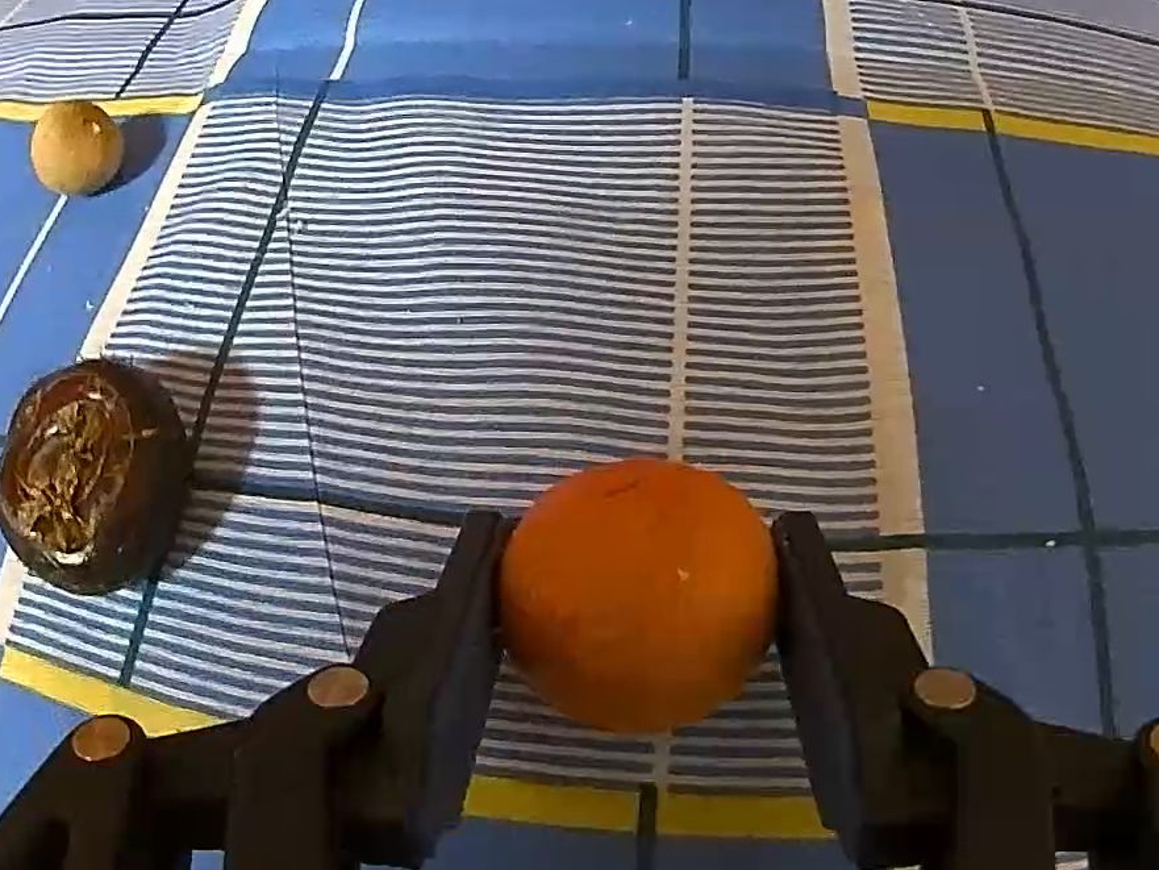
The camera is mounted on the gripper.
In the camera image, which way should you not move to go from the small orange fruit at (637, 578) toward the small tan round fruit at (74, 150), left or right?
Right.
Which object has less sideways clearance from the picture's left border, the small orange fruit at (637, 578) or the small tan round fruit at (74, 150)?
The small tan round fruit.
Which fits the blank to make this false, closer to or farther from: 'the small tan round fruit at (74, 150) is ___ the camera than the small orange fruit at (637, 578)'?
Closer to.
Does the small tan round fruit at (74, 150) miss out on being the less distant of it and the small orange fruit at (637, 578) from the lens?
Yes.
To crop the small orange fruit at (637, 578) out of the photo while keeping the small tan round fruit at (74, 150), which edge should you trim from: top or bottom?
Bottom.
